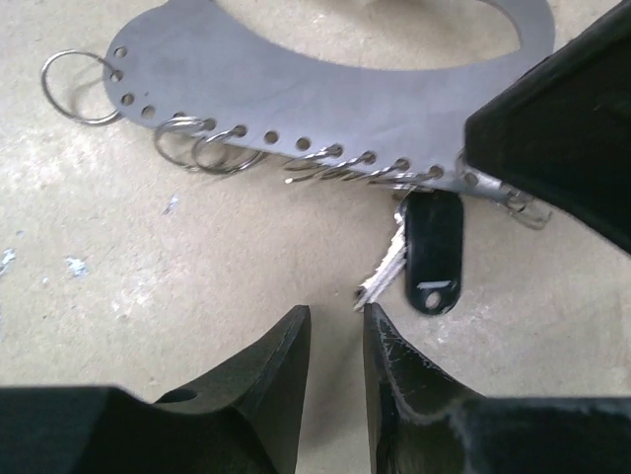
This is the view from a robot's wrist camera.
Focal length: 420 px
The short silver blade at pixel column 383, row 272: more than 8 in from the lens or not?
no
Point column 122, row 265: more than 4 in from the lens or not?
yes
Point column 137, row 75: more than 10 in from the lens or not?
no
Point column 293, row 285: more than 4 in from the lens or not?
yes
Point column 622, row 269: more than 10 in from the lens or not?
no
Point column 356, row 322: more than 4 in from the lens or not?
yes
